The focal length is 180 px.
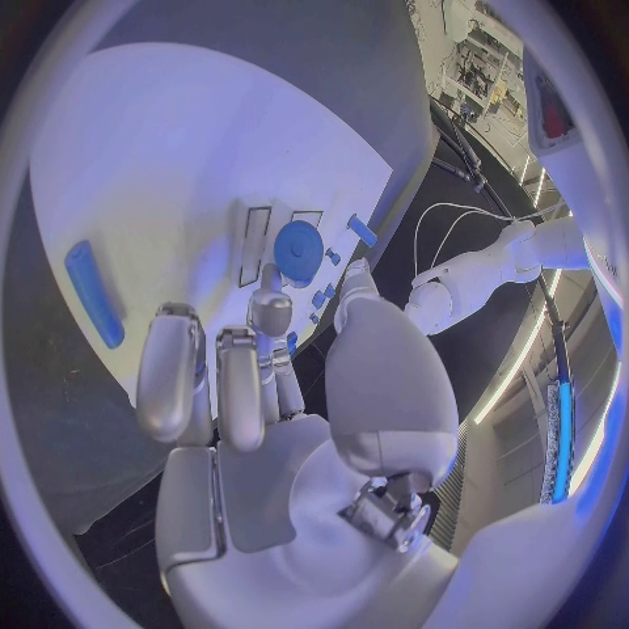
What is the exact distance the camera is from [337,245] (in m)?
0.251

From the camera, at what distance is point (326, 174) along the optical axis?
145 millimetres

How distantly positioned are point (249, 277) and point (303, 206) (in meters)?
0.070

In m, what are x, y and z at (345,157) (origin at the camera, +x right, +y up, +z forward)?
(0.037, 0.124, 0.147)

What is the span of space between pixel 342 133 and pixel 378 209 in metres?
0.213

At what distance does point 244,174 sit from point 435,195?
70.5cm

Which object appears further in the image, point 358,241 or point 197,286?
point 358,241

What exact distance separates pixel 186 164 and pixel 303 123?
79 mm

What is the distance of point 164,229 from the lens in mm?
71

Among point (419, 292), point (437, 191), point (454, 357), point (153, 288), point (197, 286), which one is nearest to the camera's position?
point (153, 288)

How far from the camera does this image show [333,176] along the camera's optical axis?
153 mm

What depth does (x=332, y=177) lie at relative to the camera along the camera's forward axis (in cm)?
15.2

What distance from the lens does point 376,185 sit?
0.236 meters

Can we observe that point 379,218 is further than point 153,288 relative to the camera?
Yes

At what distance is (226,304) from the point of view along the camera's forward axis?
14.7 cm

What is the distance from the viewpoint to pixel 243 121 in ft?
0.226

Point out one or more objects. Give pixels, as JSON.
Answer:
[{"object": "white rectangular task board", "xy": [146, 171]}]

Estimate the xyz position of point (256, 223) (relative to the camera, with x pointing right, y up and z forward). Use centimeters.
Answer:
(-3.5, 4.9, 11.0)
